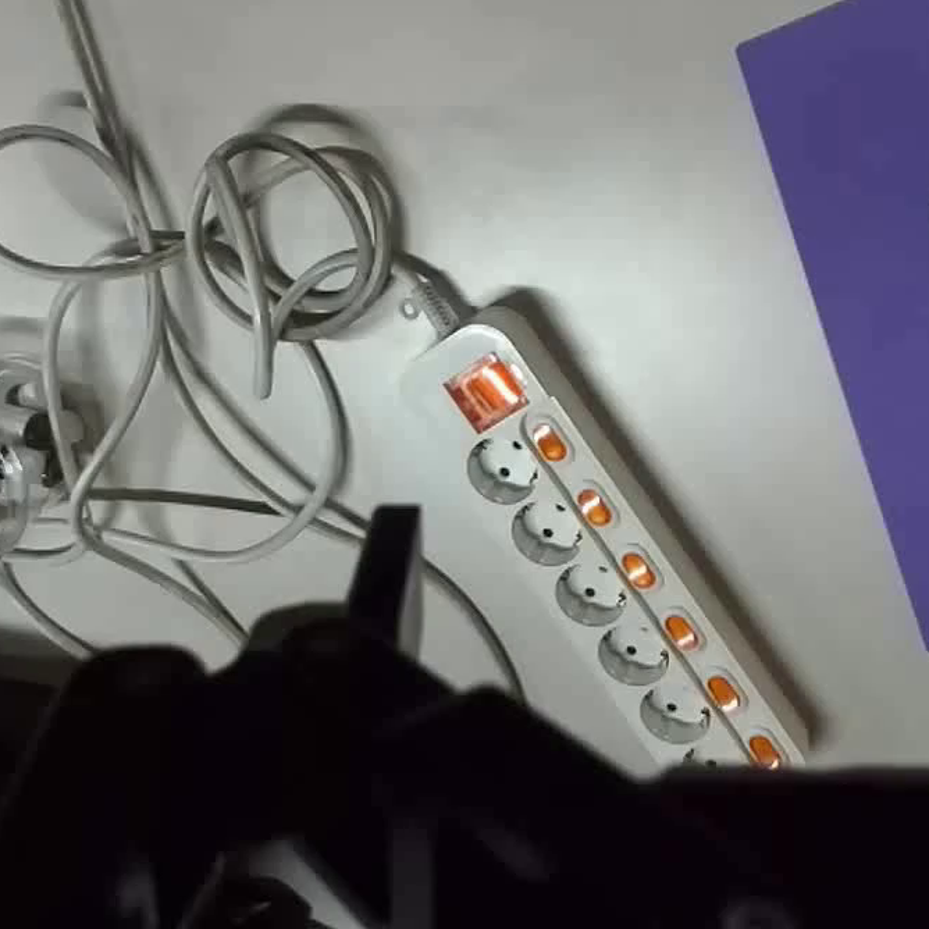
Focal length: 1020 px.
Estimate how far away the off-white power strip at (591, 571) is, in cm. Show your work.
Physical span ≈ 7.9 cm
Edge pixels: (544, 605), (663, 521)
Span in pixels = sqrt((663 - 544)^2 + (605 - 521)^2) = 146 px
Distance = focal length * physical span / span in pixels = 1020 * 7.9 / 146 = 55.2 cm
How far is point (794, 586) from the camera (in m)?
0.556
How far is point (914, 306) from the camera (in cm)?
48.7
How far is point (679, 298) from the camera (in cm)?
51.6
